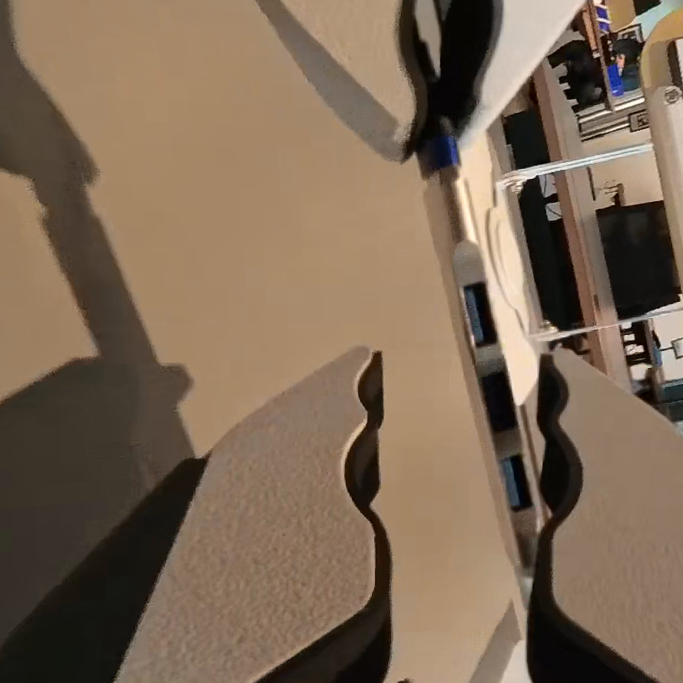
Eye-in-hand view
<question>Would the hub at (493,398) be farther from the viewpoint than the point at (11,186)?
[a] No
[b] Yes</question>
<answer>a</answer>
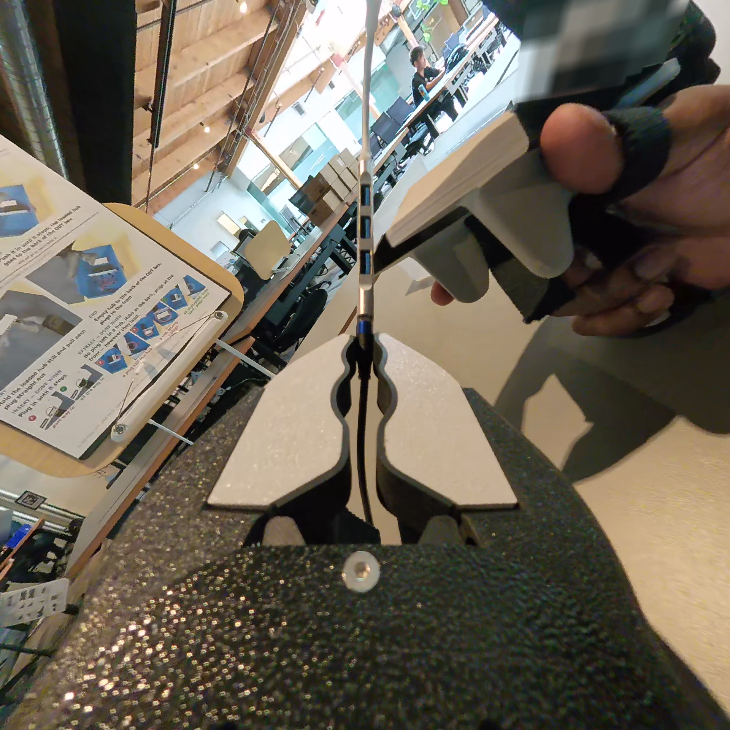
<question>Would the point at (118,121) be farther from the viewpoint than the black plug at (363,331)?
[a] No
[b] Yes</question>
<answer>b</answer>
